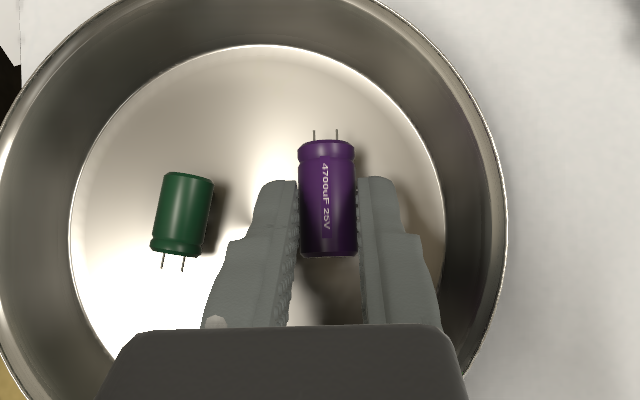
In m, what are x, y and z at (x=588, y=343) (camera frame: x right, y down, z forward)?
(0.090, 0.048, 0.178)

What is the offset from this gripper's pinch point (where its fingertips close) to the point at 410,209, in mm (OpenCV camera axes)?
(27, 2, 7)

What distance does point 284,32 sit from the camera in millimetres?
179

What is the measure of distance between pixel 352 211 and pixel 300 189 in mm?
17

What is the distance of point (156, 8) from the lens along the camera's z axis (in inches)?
6.45

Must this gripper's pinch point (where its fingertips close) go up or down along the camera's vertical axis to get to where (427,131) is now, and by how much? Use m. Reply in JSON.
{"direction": "up", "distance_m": 0.023}

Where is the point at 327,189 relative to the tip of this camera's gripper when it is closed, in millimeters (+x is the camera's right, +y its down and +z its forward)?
(0, -4, -12)

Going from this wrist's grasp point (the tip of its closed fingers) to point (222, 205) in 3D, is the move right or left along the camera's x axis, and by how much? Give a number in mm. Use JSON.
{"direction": "left", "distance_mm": 35}

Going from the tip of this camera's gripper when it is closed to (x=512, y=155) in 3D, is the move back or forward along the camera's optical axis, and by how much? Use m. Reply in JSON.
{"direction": "forward", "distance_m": 0.019}

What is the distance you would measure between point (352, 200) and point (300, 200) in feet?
0.052

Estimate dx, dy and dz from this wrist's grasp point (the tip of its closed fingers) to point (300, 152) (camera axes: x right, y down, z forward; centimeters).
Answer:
(-0.9, -1.5, -0.5)

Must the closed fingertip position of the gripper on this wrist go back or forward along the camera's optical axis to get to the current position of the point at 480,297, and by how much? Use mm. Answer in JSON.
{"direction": "back", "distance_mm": 24}

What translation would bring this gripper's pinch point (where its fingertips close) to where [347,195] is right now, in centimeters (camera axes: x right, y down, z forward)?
(0.6, -0.2, -1.0)

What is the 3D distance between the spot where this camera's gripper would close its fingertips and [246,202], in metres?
0.029

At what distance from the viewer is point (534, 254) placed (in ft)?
0.600

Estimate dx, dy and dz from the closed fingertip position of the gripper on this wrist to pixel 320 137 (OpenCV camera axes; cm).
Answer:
(-0.2, -2.2, 1.2)

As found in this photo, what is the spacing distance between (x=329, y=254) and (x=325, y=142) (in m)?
0.033

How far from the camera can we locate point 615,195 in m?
0.184

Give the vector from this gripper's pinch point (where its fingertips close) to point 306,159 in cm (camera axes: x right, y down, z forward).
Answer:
(-0.7, -1.3, -0.7)

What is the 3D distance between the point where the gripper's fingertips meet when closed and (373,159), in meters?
0.023
